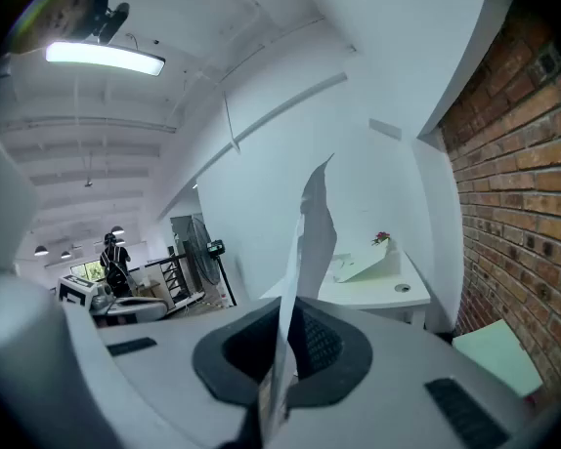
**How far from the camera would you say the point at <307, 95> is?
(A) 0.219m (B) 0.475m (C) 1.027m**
C

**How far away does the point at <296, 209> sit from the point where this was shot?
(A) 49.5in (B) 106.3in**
A

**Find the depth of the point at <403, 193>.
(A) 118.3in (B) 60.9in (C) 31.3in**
C

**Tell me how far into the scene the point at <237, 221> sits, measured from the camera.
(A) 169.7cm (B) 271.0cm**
A

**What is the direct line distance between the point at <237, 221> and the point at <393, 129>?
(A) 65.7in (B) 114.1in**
A

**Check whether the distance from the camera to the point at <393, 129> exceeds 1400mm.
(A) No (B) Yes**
A

